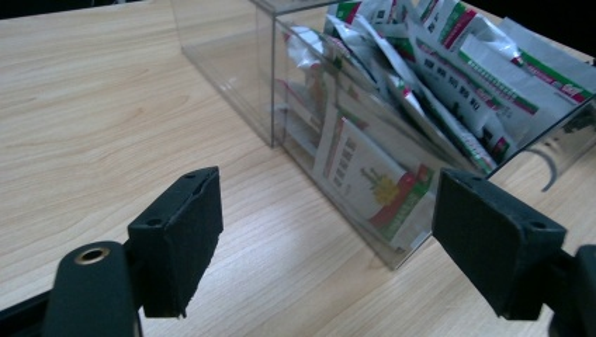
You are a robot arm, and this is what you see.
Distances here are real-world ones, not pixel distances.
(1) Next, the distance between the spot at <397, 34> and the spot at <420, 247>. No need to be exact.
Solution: 15 cm
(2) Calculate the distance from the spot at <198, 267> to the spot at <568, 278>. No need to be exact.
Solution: 8 cm
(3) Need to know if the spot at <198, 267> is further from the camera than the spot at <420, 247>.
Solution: no
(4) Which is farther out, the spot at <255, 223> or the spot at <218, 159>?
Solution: the spot at <218, 159>
